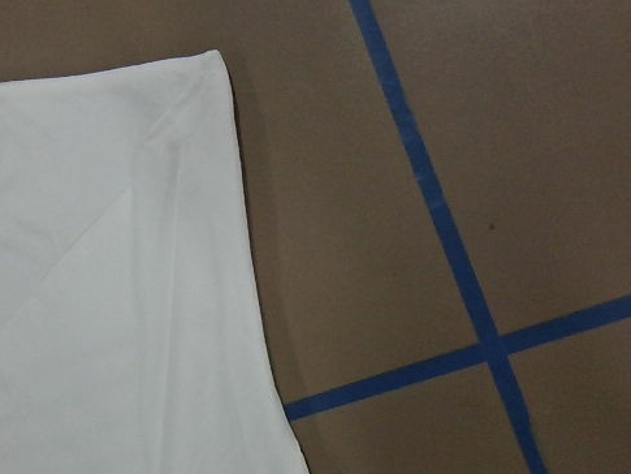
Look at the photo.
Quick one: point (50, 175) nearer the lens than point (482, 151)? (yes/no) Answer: no
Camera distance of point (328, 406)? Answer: Roughly 329 millimeters.
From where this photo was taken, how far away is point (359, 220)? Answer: Estimated at 324 millimeters.
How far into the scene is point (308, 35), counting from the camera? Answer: Looks like 333 millimeters.
